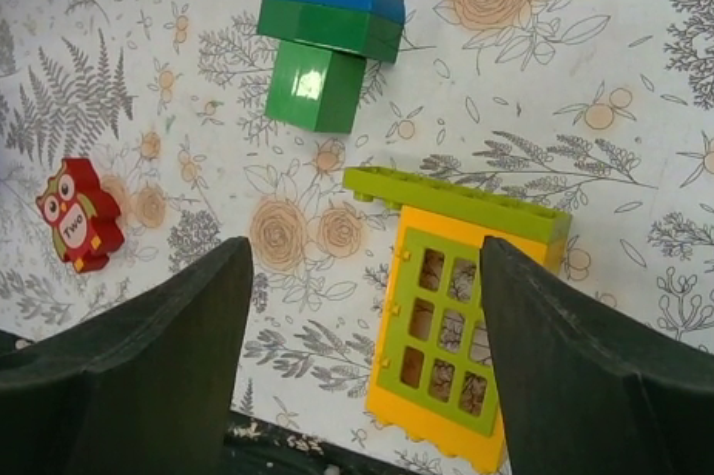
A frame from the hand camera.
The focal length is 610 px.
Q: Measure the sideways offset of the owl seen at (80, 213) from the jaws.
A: From here, 19.1 cm to the left.
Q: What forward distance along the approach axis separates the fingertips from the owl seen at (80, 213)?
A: 15.5 cm forward.
